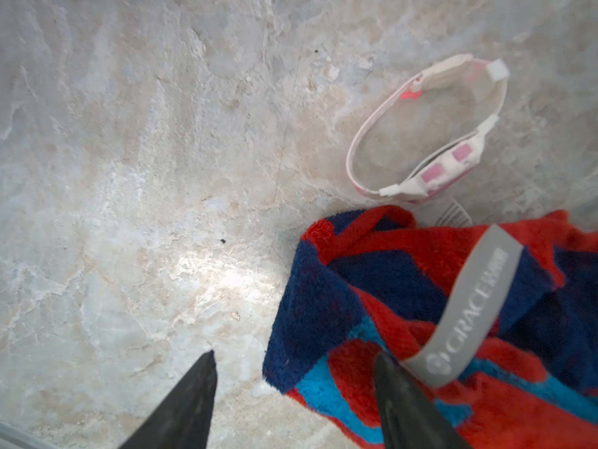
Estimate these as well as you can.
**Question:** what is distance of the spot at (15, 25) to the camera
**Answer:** 14.5 cm.

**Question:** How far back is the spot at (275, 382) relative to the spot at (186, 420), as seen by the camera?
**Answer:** 4.8 cm.

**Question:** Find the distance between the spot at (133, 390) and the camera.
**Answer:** 17.6 cm.

